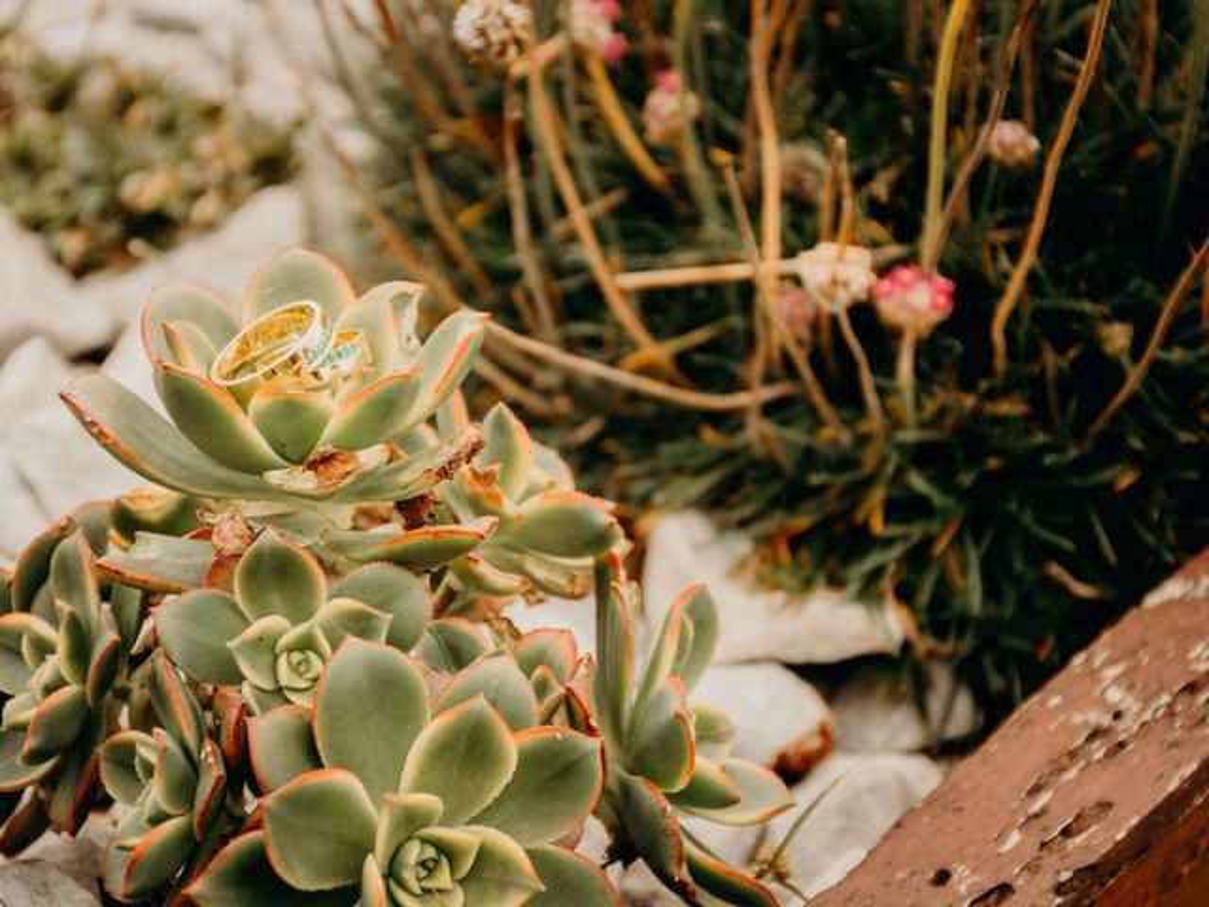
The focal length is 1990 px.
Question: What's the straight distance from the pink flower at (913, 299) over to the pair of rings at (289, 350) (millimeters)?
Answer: Roughly 170 millimeters in a straight line.

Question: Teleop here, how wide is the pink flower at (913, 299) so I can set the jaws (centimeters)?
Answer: Probably around 1.8 centimeters.

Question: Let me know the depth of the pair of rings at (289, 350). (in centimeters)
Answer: It's 33.0 centimeters away.

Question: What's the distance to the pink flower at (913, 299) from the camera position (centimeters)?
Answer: It's about 44.7 centimeters away.

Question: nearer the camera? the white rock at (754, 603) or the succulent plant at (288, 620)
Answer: The succulent plant is closer to the camera.

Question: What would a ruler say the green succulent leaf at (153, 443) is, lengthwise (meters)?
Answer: I'd put the green succulent leaf at (153, 443) at 0.041 meters.

